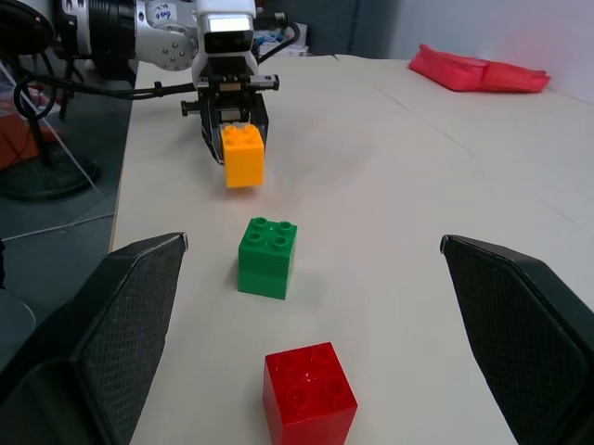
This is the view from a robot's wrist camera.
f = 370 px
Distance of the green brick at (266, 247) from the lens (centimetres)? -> 21.8 centimetres.
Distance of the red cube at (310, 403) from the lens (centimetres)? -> 14.3 centimetres.
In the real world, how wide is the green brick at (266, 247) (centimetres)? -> 3.2 centimetres.
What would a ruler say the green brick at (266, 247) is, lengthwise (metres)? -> 0.046 metres.
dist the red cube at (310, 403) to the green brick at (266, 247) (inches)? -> 3.8 inches.
